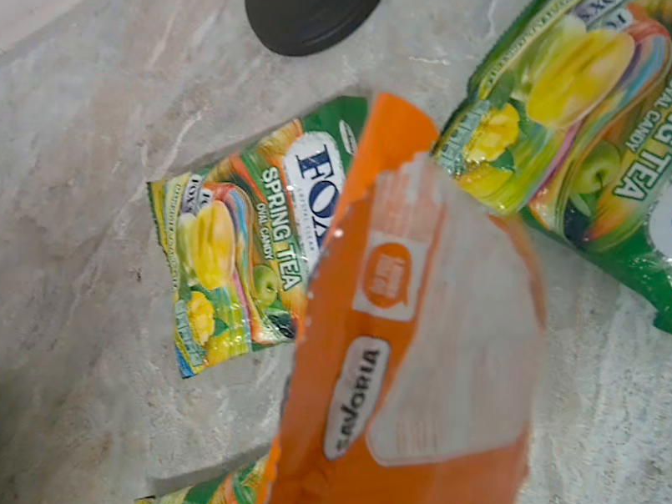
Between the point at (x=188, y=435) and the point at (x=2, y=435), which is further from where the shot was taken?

point at (x=2, y=435)

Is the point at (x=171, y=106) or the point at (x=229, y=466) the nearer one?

point at (x=229, y=466)

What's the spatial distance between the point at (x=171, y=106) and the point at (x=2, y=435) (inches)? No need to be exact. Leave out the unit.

11

